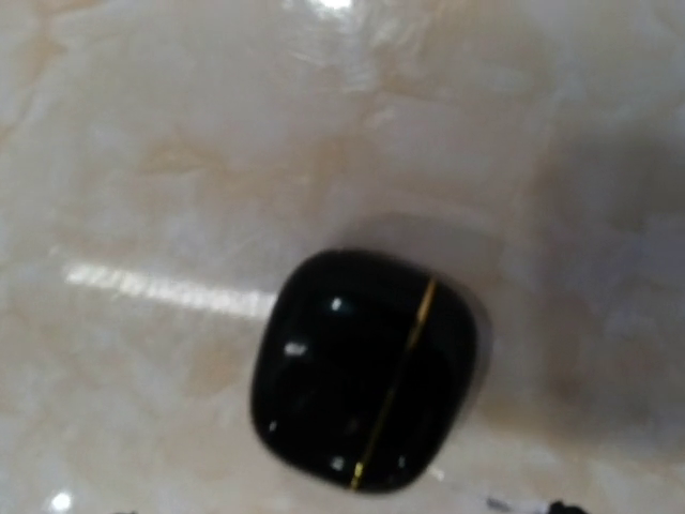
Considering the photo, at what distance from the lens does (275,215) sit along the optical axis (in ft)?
0.406

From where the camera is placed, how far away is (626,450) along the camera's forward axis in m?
0.119

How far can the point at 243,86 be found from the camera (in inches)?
4.63

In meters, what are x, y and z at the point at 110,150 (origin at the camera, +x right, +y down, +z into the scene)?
(-0.057, -0.027, 0.129)

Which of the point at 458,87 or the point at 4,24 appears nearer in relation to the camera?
the point at 458,87

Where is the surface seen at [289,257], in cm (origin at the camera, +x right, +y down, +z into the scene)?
(-1.1, 0.0, 12.6)

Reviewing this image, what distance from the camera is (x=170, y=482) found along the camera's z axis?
0.506ft

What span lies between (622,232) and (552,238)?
15 mm

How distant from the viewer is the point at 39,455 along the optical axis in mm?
167

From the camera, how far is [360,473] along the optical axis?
0.349 feet

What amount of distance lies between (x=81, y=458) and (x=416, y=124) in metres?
0.145

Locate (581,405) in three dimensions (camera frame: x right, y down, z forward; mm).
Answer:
(57, 34, 118)

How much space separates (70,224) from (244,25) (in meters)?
0.071

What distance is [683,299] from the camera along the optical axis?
10.7 centimetres

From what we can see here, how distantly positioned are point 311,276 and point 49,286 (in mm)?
85

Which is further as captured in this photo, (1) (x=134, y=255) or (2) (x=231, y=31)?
(1) (x=134, y=255)

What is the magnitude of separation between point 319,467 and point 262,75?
0.084 m

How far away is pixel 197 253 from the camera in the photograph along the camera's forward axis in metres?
0.131

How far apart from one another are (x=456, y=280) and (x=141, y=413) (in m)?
0.097

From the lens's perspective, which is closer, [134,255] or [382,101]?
[382,101]

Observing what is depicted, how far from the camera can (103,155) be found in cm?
13.0
